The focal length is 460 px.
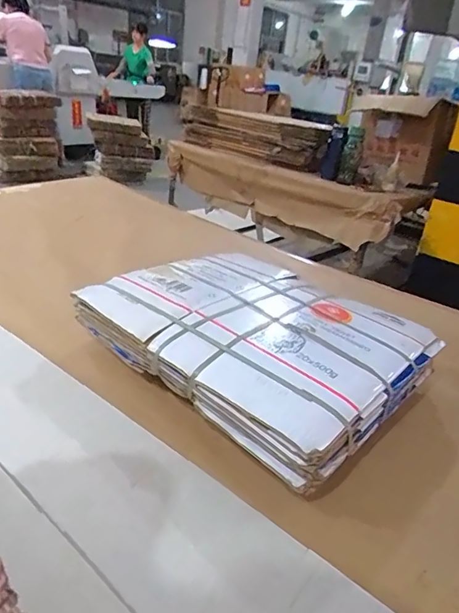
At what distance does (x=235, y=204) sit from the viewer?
6.948 ft

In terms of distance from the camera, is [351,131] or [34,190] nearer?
[34,190]

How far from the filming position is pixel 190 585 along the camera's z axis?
0.466 meters

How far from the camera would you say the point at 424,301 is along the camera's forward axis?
121.4 cm

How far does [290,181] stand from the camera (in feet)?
6.355

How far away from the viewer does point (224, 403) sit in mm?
618

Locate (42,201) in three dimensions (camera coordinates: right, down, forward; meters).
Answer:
(-0.613, -0.346, 1.504)

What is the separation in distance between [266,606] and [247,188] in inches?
70.01

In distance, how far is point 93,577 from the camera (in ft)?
1.468

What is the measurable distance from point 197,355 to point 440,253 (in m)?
1.407

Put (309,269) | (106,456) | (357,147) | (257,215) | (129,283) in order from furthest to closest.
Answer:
1. (257,215)
2. (357,147)
3. (309,269)
4. (129,283)
5. (106,456)

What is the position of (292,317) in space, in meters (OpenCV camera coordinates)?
(0.108, 0.019, 0.790)

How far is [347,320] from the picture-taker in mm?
801

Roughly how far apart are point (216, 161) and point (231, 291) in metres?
1.411

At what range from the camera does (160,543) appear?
508mm

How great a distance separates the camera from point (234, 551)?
505 mm

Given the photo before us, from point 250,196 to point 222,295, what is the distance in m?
1.298

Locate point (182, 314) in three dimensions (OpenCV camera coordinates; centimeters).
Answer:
(-7.7, 1.4, 75.8)

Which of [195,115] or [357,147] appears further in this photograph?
[195,115]

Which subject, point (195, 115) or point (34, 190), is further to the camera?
point (195, 115)

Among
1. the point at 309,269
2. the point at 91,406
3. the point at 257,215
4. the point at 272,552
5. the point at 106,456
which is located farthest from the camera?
the point at 257,215

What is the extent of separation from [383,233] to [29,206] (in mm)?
1248

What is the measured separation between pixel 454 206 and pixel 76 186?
1332 millimetres
